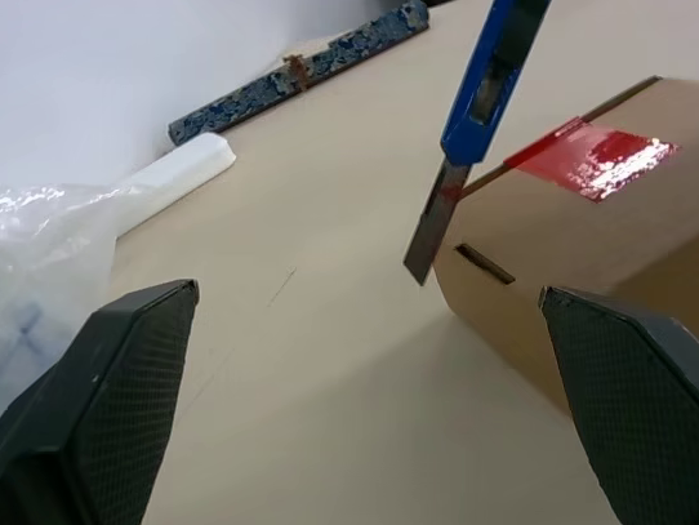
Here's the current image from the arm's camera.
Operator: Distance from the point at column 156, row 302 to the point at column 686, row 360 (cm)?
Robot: ~8 cm
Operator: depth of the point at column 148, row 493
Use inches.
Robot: ~3 in
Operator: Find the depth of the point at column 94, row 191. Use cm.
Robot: ~47 cm
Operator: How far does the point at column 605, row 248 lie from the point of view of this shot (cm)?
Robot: ~17 cm
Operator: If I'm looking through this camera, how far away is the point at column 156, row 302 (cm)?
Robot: ~8 cm
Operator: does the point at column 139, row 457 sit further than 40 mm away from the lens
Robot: yes
